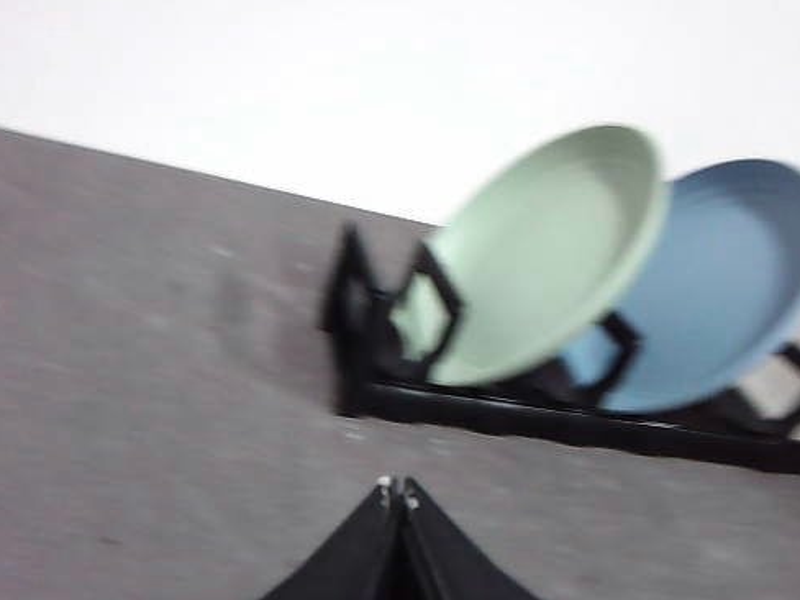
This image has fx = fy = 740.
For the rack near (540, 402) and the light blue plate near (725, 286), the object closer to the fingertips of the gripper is the rack.
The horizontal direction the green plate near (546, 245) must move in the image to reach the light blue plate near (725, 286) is right.
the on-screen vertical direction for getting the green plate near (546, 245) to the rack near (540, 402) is down
